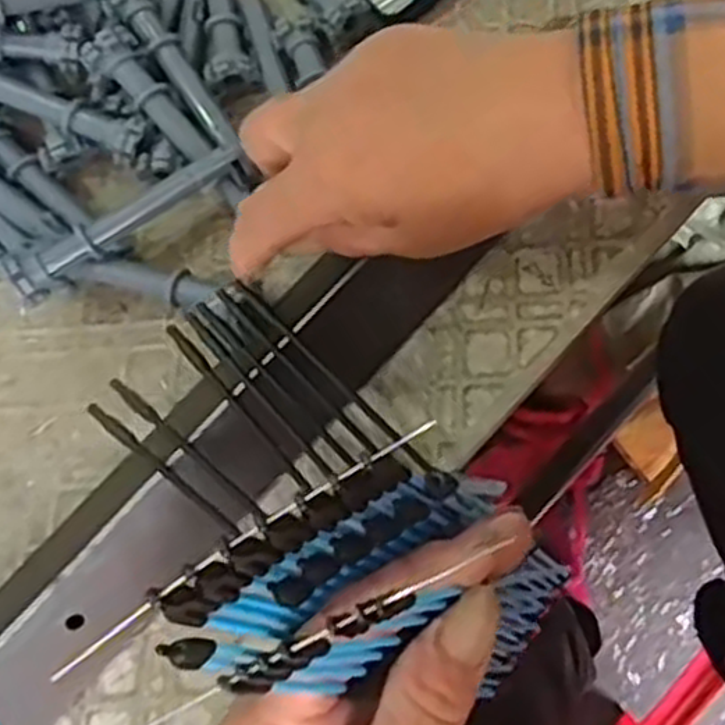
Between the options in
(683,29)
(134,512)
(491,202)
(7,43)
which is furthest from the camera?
(7,43)

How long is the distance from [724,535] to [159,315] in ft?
1.450

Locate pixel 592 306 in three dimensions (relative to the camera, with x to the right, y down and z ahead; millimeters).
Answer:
(87, -21, 339)

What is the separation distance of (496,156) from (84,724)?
9.45 inches

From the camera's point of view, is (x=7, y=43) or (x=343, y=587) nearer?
(x=343, y=587)

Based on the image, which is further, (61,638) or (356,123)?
(61,638)

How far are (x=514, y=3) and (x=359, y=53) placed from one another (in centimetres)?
11.7

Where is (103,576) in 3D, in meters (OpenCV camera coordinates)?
(-0.082, 0.067, 0.348)

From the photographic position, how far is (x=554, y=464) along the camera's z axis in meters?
1.037

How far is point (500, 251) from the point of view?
13.86 inches

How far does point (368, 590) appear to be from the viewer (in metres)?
0.261

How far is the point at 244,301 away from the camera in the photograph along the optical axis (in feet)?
1.127

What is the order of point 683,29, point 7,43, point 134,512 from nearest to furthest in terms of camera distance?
point 683,29 → point 134,512 → point 7,43

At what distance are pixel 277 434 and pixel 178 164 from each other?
11.9 centimetres

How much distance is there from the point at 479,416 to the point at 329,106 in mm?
128

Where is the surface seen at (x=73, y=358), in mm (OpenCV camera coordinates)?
(-108, -6, 391)

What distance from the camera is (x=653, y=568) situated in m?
1.026

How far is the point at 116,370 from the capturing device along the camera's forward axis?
38.4cm

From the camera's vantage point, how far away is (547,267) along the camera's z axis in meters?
0.346

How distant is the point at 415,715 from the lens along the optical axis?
25.3cm

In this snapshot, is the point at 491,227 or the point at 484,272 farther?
the point at 484,272

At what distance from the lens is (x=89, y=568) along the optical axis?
1.138ft
